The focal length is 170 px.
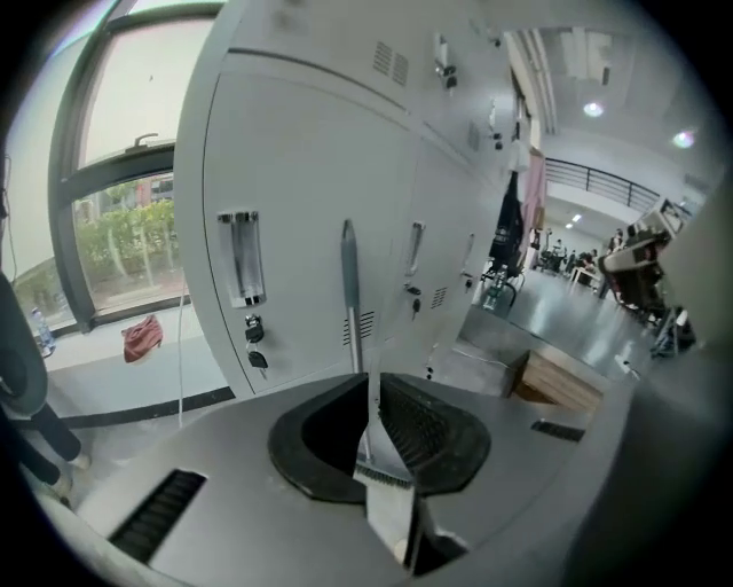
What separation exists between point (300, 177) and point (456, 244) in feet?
1.348

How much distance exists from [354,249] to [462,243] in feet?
1.194

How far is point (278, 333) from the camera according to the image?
0.226 m

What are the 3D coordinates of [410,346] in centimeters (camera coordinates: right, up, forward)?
(12.8, -16.3, 51.1)

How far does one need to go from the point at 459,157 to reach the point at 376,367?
1.785 feet

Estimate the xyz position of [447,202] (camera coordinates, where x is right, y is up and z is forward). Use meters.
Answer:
(0.171, 0.200, 0.334)

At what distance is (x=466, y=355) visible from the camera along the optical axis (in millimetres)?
1052

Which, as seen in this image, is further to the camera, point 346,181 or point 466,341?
point 466,341

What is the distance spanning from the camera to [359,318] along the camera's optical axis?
295 mm

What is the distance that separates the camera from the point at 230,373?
19.7cm

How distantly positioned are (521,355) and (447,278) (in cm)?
97.4

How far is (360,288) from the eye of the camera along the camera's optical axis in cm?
28.8

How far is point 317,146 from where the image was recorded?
0.156 m

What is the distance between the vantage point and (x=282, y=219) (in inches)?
6.79

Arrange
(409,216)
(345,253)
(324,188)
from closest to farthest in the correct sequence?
(324,188)
(345,253)
(409,216)

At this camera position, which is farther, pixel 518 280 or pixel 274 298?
pixel 518 280

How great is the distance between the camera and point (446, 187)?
0.312m

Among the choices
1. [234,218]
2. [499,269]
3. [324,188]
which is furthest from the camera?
[499,269]

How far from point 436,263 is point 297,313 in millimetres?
334

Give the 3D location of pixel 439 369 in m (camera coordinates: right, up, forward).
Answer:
(0.407, -0.439, 0.914)

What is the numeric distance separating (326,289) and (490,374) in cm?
117.2

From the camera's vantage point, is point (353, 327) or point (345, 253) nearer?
point (345, 253)

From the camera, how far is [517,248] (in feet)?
3.638
